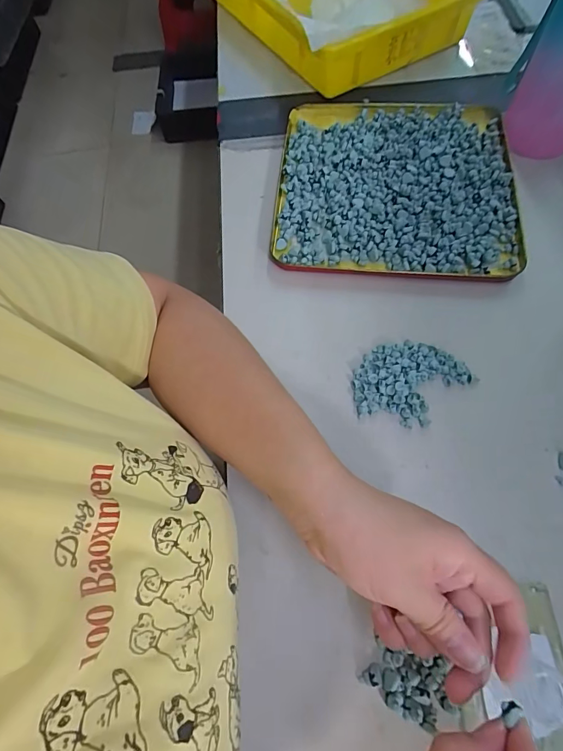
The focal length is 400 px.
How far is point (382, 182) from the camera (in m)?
0.41
